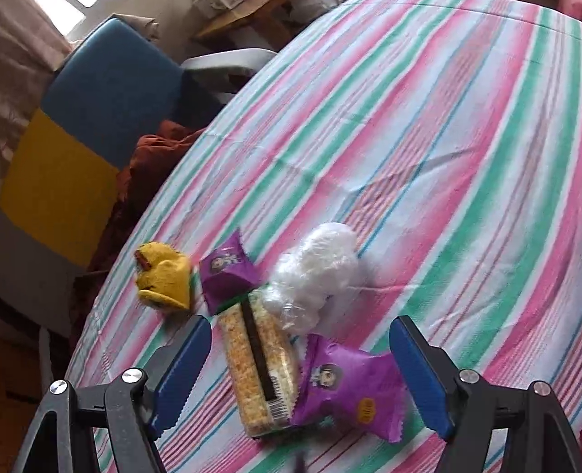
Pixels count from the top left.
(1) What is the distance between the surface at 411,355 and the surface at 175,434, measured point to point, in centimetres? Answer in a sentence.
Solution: My estimate is 23.8 centimeters.
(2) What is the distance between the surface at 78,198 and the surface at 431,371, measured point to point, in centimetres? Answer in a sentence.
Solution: My estimate is 98.1 centimeters.
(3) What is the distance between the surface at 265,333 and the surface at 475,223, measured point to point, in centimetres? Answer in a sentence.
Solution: My estimate is 15.2 centimeters.
